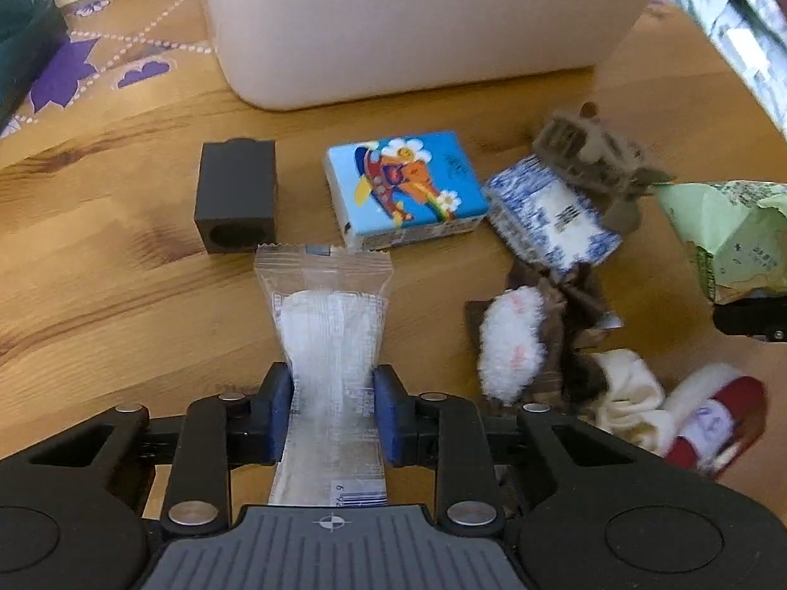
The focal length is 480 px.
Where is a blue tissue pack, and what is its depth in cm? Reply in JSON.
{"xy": [404, 191], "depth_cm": 20.6}
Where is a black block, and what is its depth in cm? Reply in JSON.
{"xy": [236, 196], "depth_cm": 18.4}
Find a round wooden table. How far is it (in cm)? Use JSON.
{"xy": [80, 291], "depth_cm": 18.7}
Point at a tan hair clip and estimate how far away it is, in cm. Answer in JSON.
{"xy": [587, 153], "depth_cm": 19.2}
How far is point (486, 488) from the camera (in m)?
0.067
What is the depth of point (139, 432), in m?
0.087
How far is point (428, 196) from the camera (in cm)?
20.6
